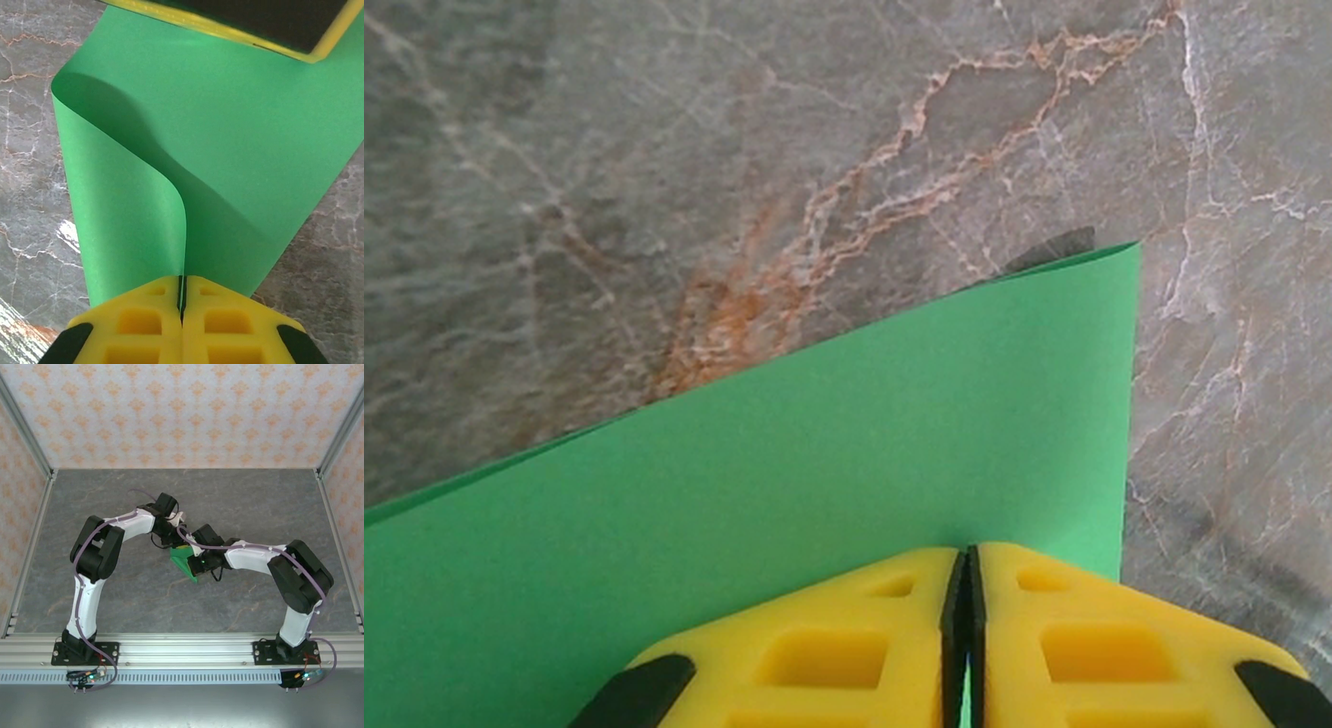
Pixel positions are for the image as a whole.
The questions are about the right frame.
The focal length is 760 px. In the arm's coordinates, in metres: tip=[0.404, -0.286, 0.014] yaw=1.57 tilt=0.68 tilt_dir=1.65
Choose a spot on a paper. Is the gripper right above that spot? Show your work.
Paper: pixel (825, 468)
Where the gripper would land: (959, 576)
Error right in the picture ≈ -0.017 m
Error up in the picture ≈ 0.024 m
Picture right, in the arm's axes = (cos(yaw), sin(yaw)) = (cos(1.57), sin(1.57)) = (0.001, 1.000)
Picture up, in the arm's axes = (-sin(yaw), cos(yaw)) = (-1.000, 0.001)
Move = error right · picture right + error up · picture up = -0.017 · (0.001, 1.000) + 0.024 · (-1.000, 0.001) = (-0.024, -0.017) m
Target = tip + move = (0.404, -0.286) + (-0.024, -0.017) = (0.380, -0.303) m
Length of the move = √((-0.024)² + (-0.017)²) = 0.029 m
Lined up (within 0.02 m)? 0.029 ≥ 0.02, so no
